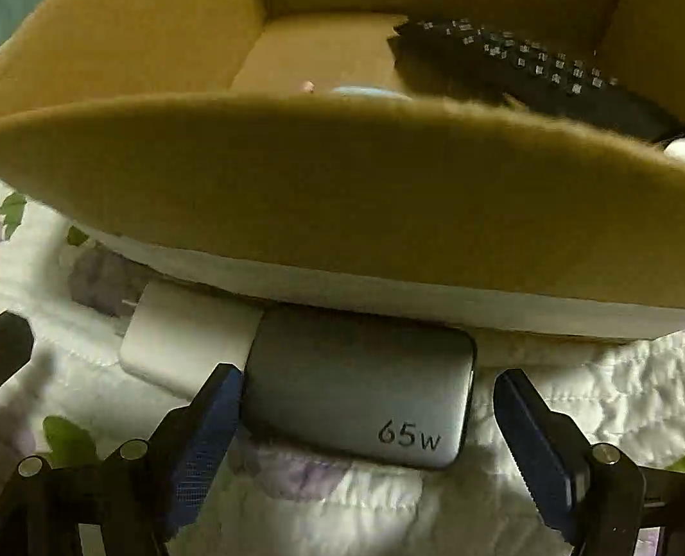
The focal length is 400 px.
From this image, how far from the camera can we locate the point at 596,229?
0.047 metres

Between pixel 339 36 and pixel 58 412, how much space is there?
9.04 inches

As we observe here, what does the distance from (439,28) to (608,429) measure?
186 mm

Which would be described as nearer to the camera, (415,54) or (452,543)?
(452,543)

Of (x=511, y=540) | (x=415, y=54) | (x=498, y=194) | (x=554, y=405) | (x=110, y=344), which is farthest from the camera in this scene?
(x=415, y=54)

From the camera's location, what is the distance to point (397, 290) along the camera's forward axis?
0.087 meters

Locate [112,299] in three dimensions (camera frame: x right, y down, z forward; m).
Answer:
(-0.104, 0.010, 0.157)

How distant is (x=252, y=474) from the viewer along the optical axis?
0.118 metres

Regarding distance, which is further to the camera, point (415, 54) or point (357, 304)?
point (415, 54)

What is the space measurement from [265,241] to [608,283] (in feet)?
0.217

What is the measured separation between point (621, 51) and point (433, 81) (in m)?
0.104

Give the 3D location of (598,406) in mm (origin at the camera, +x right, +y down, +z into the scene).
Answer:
(89, 47, 113)

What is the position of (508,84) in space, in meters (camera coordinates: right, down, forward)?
(0.059, -0.070, 0.121)

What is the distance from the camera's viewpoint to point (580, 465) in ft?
0.213

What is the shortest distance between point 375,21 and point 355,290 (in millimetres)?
180

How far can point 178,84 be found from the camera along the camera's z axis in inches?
6.04

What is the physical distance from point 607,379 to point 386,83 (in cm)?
16.1

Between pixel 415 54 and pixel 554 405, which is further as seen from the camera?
pixel 415 54

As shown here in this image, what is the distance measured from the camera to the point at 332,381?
0.361 ft

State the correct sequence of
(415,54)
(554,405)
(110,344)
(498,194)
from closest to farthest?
(498,194) < (554,405) < (110,344) < (415,54)

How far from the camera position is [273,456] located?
0.122 metres

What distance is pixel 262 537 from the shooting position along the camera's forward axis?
0.345 feet

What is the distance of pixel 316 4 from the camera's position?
0.197 meters
